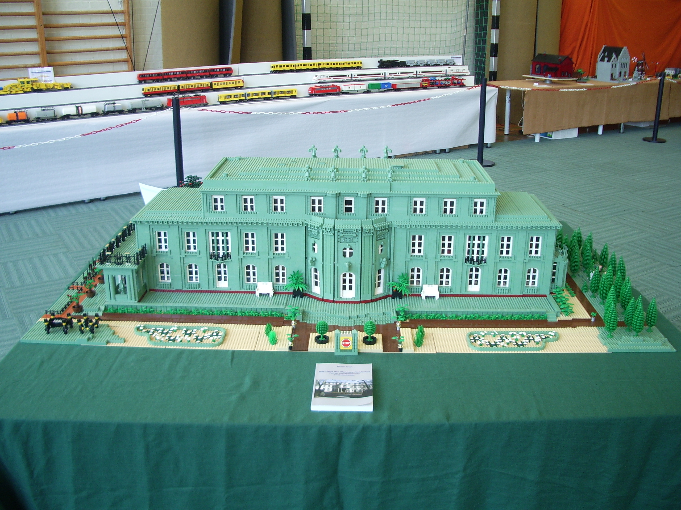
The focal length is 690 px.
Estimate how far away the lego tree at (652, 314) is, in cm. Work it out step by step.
Edges: (653, 297), (650, 331)
Actual size ≈ 9.8 cm
Apparent size = √((653 - 650)² + (331 - 297)²) = 34 px
Depth = focal length · actual size / apparent size = 690 · 9.8 / 34 = 198.9 cm
